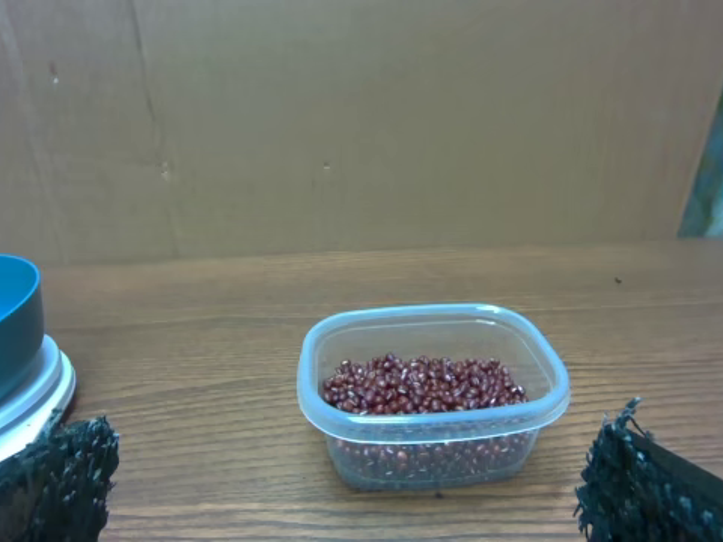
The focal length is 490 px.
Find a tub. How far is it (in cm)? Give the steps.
Location: (436, 443)
Edges: (297, 397), (570, 397)
Span in the image = 570 − 297 = 273 px
Physical span ≈ 15.1 cm
Depth = focal length × physical span / span in the image = 490 × 15.1 / 273 = 27.1 cm
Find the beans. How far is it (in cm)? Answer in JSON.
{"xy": [424, 383], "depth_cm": 31.9}
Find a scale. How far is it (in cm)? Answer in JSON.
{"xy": [30, 410], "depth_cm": 33.5}
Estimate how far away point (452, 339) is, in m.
0.357
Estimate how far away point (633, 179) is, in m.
0.615
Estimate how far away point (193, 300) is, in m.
0.527
